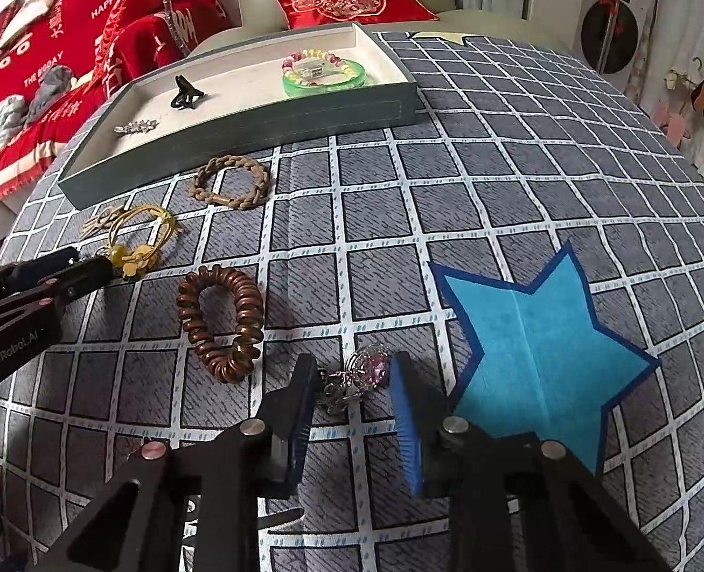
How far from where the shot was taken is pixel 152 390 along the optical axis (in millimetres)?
128

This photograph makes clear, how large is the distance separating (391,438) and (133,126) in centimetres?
35.4

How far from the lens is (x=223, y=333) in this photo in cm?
14.2

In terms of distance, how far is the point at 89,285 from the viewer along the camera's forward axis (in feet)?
0.462

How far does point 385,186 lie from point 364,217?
0.091 feet

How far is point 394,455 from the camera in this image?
0.111 meters

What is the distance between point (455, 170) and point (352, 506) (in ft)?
0.610

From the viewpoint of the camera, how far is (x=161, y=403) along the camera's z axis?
125 millimetres

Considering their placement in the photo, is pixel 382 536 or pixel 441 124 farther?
pixel 441 124

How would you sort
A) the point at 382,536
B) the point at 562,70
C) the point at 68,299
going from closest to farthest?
the point at 382,536 → the point at 68,299 → the point at 562,70

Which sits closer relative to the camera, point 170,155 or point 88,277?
point 88,277

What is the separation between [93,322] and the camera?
0.148 meters

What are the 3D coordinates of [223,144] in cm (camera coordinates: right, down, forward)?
(-8.8, -9.7, 20.1)

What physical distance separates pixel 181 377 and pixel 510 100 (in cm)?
32.6

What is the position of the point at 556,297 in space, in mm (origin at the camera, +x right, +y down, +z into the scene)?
(100, 6, 139)

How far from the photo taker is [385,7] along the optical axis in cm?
64.8

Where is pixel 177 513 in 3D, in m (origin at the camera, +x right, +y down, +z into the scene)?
(-0.041, 0.054, 0.056)

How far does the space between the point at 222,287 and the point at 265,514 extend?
0.106m

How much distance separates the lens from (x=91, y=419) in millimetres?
119

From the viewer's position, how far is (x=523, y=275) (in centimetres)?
14.7

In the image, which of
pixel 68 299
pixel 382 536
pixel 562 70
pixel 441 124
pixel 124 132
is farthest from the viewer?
pixel 562 70

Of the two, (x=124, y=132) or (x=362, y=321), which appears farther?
(x=124, y=132)

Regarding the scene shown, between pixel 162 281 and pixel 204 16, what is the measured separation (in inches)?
53.49
